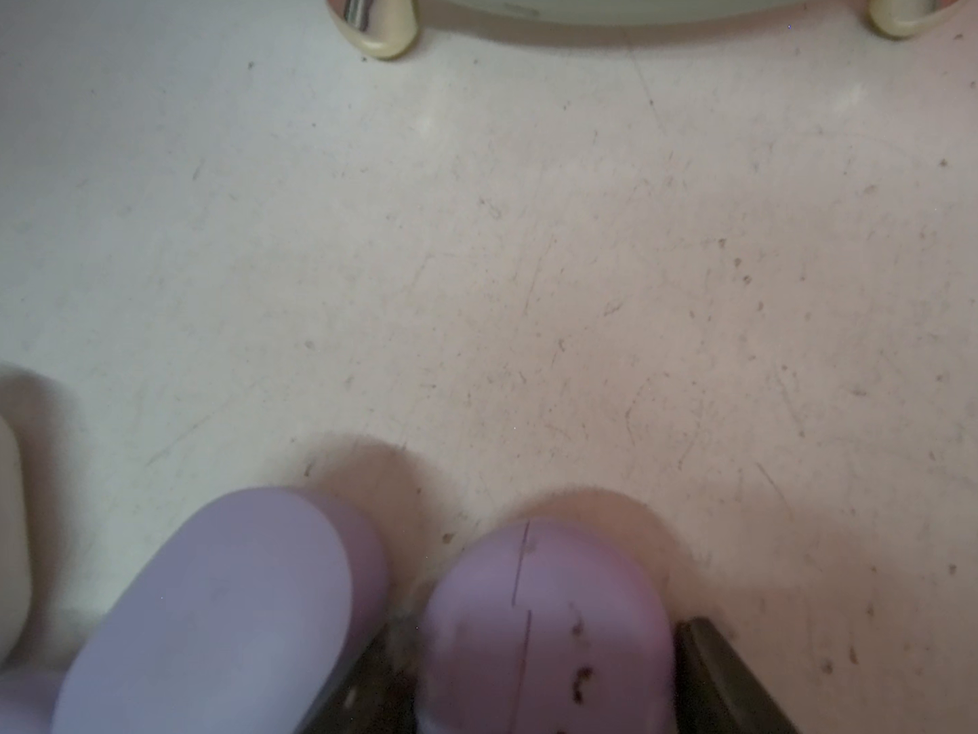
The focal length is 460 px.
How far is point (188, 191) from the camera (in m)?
0.132
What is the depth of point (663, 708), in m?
0.083
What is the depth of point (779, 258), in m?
0.119
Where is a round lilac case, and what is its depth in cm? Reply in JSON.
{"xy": [544, 707], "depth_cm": 7.8}
